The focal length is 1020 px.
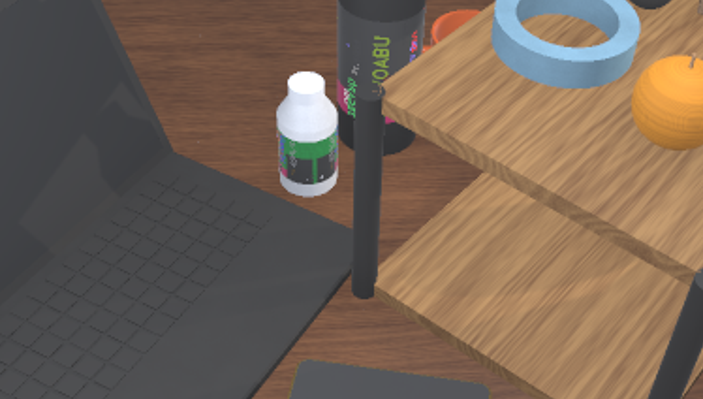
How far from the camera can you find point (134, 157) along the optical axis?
0.914 m

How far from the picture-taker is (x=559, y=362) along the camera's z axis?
78.0 centimetres

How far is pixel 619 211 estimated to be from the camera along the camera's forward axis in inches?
24.61

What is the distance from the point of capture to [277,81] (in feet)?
3.424

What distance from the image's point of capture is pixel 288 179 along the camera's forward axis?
92.2 cm

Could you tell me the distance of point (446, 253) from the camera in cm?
86.2

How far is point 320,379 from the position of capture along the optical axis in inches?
30.56

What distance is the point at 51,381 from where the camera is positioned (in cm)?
77.0

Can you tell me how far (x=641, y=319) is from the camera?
0.811 meters
